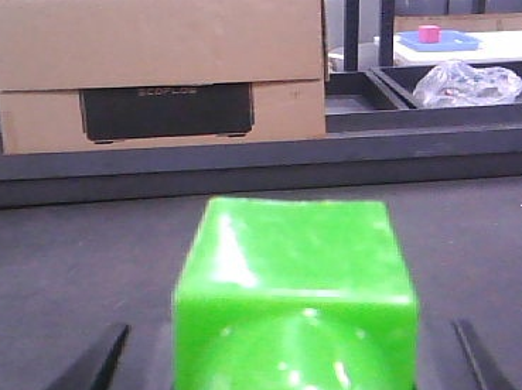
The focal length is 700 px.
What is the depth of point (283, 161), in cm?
100.4
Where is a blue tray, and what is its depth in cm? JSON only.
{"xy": [459, 41], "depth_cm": 235.5}
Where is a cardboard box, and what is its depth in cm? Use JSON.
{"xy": [160, 67], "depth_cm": 97.0}
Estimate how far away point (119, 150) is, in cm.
97.1
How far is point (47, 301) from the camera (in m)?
0.742
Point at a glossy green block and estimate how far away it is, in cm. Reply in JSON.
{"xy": [294, 287], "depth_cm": 9.2}
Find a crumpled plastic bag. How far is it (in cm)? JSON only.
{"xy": [467, 82], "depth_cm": 174.1}
